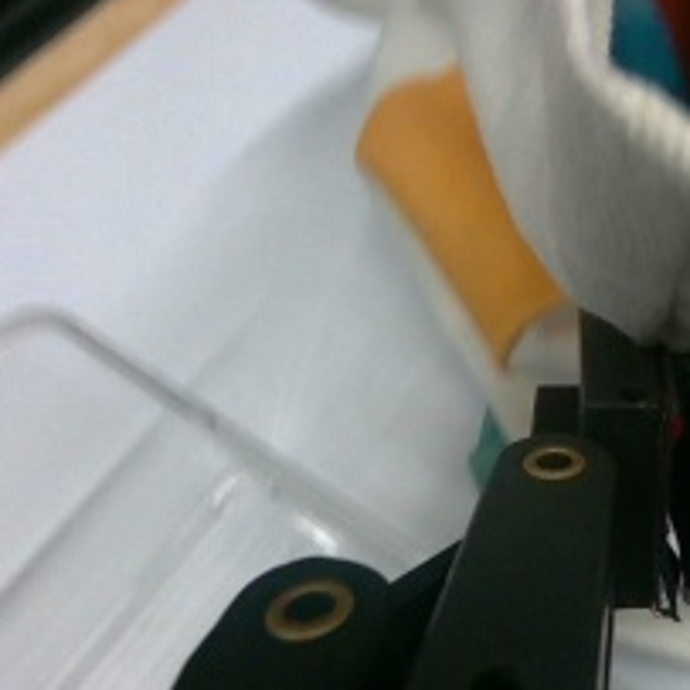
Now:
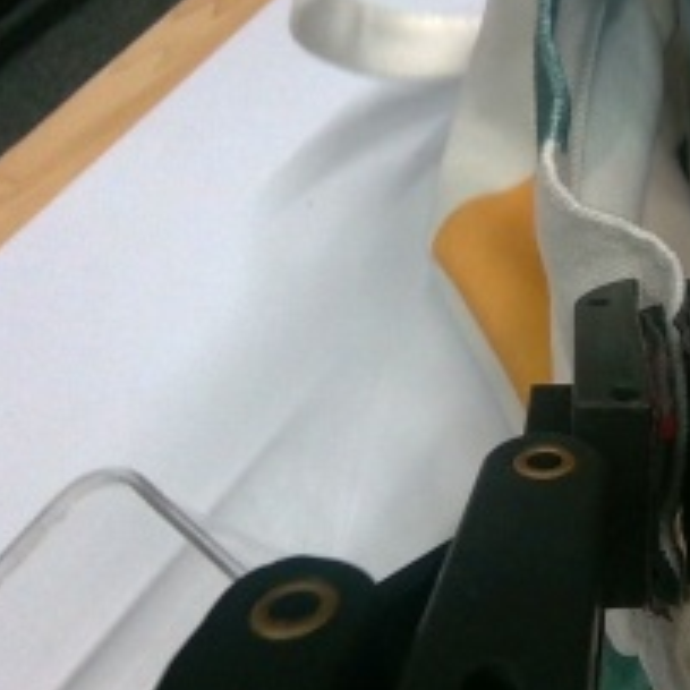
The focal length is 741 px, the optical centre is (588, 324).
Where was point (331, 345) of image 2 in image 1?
[268, 273]
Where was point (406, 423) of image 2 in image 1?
[341, 336]
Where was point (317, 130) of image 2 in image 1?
[256, 87]
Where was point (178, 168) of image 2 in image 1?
[119, 127]
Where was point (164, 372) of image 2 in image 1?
[104, 308]
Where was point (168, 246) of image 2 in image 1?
[108, 196]
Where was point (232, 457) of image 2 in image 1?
[171, 378]
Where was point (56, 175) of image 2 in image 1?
out of view
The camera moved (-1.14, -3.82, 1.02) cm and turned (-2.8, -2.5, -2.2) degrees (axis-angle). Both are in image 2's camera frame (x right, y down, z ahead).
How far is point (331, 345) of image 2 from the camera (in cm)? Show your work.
Same point in image 1: (268, 273)
Lens distortion: small
Without the rotation = (268, 273) rotated by (2.8, 2.5, 2.2) degrees = (307, 226)
Parallax in y = 226 - 345 = -119 px
Pixels from centre = 226 - 324 = -98 px
Depth = (focal length * move down - pixels from centre * move ahead) / parallax = (741 * (-3.82) - (-98) * 1.02) / (-119) = (-2830.62 - (-99.96)) / (-119) = -2730.66 / (-119) = 22.9 cm
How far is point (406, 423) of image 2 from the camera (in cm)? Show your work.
Same point in image 1: (341, 336)
Lens distortion: small
Without the rotation = (341, 336) rotated by (2.8, 2.5, 2.2) degrees = (377, 291)
Parallax in y = 291 - 423 = -132 px
Pixels from centre = 291 - 324 = -33 px
Depth = (focal length * move down - pixels from centre * move ahead) / parallax = (741 * (-3.82) - (-33) * 1.02) / (-132) = (-2830.62 - (-33.66)) / (-132) = -2796.96 / (-132) = 21.2 cm
